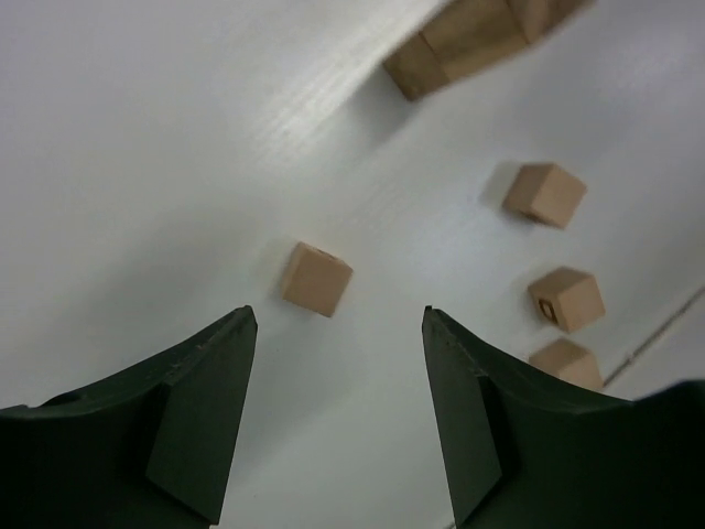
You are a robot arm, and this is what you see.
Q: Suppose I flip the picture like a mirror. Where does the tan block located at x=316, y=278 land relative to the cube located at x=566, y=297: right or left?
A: right
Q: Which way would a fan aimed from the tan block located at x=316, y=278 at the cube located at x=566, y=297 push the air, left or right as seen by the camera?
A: right
